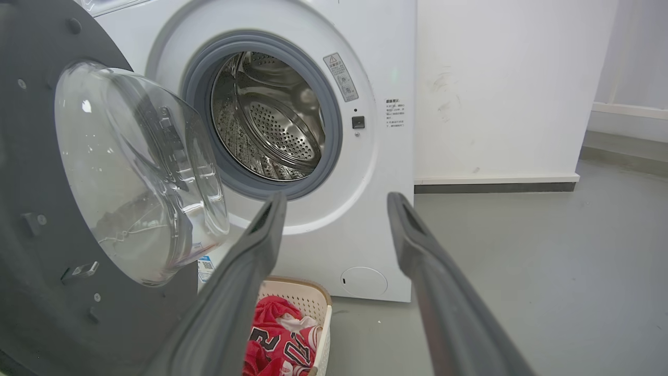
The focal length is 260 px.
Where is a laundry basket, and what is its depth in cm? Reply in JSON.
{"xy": [302, 293], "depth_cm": 59.1}
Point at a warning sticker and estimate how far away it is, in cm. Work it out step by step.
Location: (332, 59)
Opposite edges: (330, 55), (353, 99)
Apparent span = √((353 - 330)² + (99 - 55)²) = 50 px
Real span ≈ 8.1 cm
Depth = focal length × real span / apparent span = 260 × 8.1 / 50 = 42.1 cm
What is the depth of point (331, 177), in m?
0.53
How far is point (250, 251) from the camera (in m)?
0.08
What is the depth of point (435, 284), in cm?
7.0
